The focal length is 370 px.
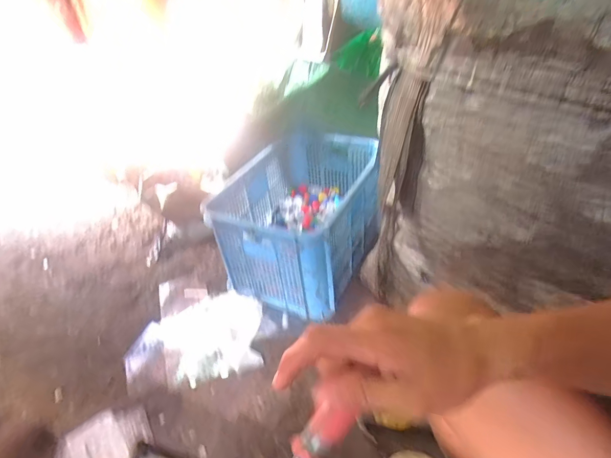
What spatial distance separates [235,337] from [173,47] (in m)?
1.662

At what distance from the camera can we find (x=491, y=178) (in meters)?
0.524

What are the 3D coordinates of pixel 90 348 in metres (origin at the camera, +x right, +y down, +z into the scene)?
(-0.561, 0.311, 0.956)

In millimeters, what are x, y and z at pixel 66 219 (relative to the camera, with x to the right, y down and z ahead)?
(-931, -39, 1427)

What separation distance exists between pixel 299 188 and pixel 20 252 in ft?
3.225

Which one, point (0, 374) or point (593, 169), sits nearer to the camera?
point (593, 169)

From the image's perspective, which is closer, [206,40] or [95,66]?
[206,40]

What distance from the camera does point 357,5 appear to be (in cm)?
215.8

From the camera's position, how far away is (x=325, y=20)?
151.1cm

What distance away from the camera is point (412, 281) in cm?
81.9

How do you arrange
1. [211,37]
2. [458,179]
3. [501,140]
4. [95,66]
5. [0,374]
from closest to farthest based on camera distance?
[501,140]
[458,179]
[0,374]
[211,37]
[95,66]

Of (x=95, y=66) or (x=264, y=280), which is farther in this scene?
(x=95, y=66)

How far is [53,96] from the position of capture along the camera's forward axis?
2.228 m

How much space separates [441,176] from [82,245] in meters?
1.310

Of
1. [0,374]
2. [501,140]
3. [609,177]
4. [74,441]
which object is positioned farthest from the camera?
[0,374]

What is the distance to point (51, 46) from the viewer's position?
2029 mm

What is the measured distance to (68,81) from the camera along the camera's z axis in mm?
2166

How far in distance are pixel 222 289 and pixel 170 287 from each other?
6.86 inches

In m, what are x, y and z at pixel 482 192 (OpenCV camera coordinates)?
(0.262, -0.053, 0.543)

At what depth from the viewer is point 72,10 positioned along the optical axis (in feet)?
6.130

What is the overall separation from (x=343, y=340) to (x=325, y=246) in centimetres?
60.2

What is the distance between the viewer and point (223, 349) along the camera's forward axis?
0.926m

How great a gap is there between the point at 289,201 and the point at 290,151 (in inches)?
6.63
